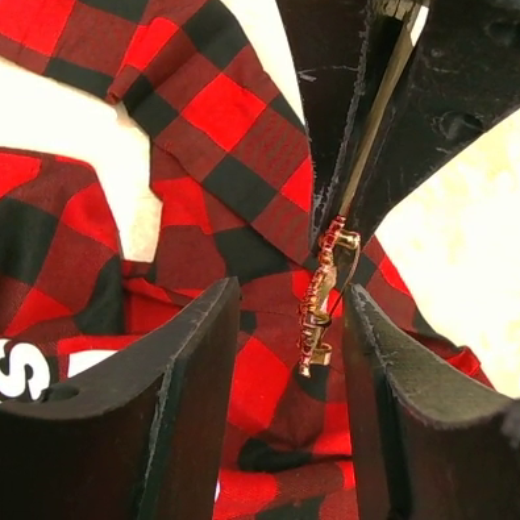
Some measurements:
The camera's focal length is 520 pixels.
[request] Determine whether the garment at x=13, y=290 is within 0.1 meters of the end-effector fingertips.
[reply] No
